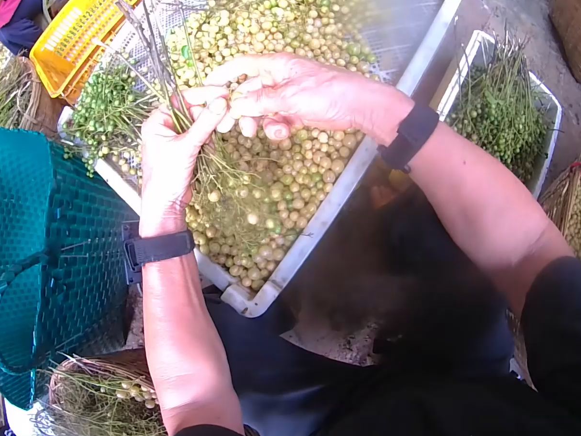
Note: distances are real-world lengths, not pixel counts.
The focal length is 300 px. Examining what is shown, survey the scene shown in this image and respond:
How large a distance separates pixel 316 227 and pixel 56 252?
0.446m

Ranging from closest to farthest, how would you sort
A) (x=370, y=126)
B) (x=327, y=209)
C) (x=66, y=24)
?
(x=370, y=126), (x=327, y=209), (x=66, y=24)

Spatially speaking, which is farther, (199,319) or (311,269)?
(311,269)

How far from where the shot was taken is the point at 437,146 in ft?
0.702

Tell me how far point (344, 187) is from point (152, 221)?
23.7 centimetres

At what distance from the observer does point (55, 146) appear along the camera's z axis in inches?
15.73

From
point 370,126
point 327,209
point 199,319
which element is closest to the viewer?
point 370,126

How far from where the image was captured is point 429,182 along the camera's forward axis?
237mm

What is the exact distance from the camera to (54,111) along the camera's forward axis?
0.650 metres

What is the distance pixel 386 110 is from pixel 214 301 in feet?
1.021

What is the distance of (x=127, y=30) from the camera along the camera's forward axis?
1.569 ft

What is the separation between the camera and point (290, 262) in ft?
1.288

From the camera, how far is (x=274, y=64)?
228 millimetres

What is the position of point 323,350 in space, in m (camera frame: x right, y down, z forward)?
(0.091, 0.342, 0.715)

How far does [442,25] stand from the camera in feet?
1.096

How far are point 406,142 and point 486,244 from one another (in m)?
0.115

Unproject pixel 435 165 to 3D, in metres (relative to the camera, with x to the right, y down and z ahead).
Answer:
(0.121, -0.042, 0.222)

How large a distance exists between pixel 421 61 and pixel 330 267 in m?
0.511

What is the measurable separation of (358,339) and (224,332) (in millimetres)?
451

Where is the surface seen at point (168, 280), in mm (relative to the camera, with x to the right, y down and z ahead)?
(-112, 59, 255)

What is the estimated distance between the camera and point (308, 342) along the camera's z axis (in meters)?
0.726

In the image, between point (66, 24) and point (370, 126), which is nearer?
point (370, 126)

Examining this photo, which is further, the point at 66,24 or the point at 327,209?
the point at 66,24
